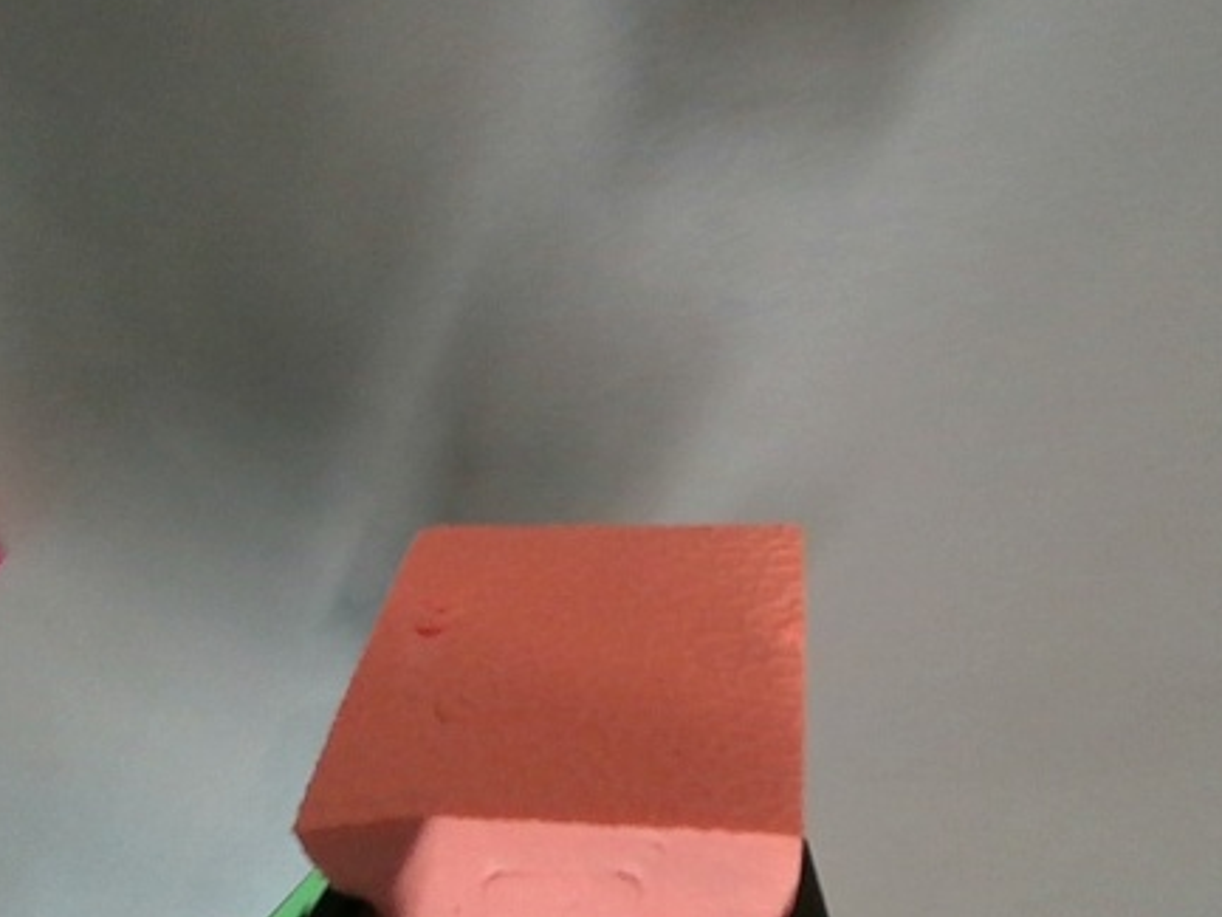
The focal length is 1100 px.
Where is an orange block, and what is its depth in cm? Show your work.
Location: (560, 777)
Edges: (300, 820), (800, 827)
Span in the image = sqrt((800 - 300)**2 + (827 - 820)**2) = 500 px
Real span ~ 5.7 cm
Distance from the camera = focal length * real span / span in the image = 1100 * 5.7 / 500 = 12.5 cm
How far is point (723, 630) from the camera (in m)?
0.149
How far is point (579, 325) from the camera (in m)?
0.314
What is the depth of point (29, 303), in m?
0.343
